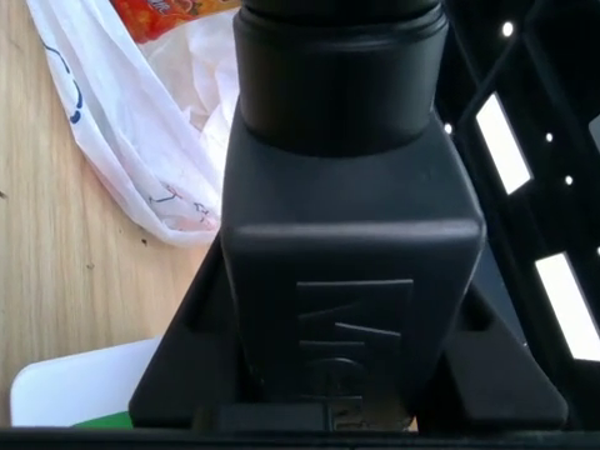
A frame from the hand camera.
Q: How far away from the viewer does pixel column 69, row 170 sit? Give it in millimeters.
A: 162
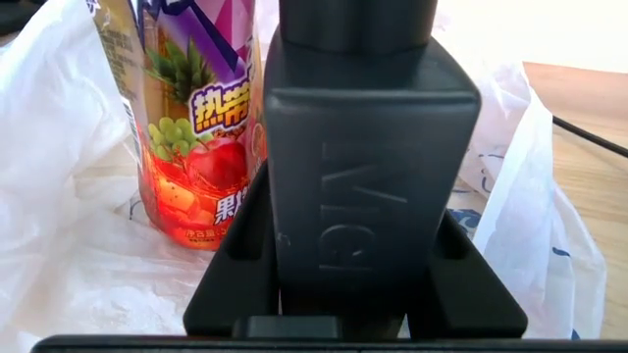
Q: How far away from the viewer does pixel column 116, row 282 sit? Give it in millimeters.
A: 123
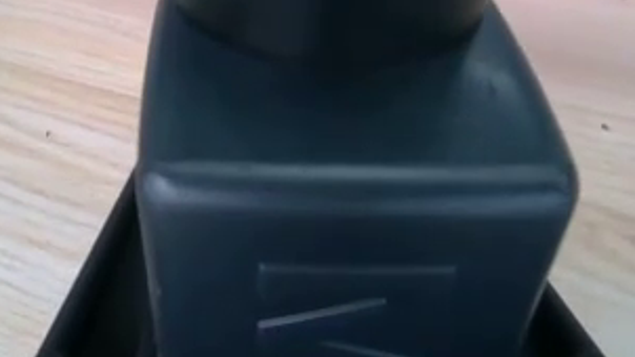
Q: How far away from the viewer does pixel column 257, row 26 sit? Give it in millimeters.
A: 65
